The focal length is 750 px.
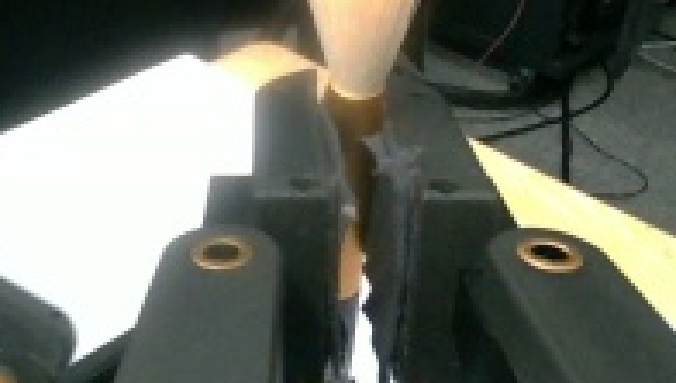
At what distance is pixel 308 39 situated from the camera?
1.712 m

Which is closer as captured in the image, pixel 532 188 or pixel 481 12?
pixel 532 188

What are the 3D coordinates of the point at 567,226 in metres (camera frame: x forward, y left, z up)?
(0.554, -0.161, -0.023)

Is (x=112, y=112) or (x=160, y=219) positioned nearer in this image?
(x=160, y=219)

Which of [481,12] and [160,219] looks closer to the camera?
[160,219]

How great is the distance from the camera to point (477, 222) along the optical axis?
0.262ft

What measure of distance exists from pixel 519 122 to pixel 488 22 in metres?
0.236

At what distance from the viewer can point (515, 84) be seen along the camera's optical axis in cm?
177.9

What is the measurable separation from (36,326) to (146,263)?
25.9 centimetres

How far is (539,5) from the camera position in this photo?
5.333 feet

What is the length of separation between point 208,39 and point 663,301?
127.7cm

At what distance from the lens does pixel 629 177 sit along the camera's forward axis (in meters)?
1.597

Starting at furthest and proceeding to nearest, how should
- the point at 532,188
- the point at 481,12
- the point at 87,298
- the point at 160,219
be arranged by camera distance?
the point at 481,12 → the point at 532,188 → the point at 160,219 → the point at 87,298

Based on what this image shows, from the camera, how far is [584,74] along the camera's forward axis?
6.220ft

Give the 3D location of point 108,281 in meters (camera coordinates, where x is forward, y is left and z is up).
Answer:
(0.473, 0.146, -0.056)

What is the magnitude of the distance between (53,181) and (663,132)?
149.7 centimetres

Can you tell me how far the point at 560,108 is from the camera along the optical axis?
1774mm

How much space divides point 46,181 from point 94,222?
0.067 metres

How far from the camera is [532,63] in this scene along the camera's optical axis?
1725mm

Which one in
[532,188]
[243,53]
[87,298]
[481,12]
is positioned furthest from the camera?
[481,12]

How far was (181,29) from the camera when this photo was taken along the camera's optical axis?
1537 mm

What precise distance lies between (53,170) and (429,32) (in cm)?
138.6

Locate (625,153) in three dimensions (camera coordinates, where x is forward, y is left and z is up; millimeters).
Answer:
(1658, -608, 86)
